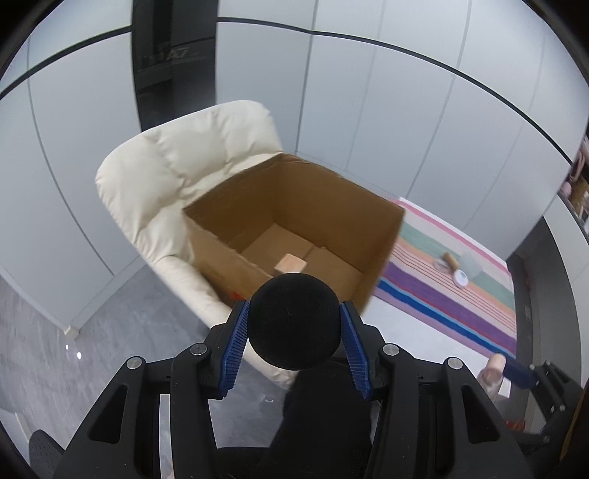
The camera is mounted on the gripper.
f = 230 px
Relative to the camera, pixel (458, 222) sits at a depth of 120.6 centimetres.
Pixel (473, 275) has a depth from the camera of 51.9 centimetres.
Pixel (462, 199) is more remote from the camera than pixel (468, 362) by 73.6 centimetres.
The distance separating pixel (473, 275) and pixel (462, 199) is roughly 87.5 centimetres.
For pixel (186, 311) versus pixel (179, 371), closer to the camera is pixel (179, 371).
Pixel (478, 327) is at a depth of 42.6 centimetres.
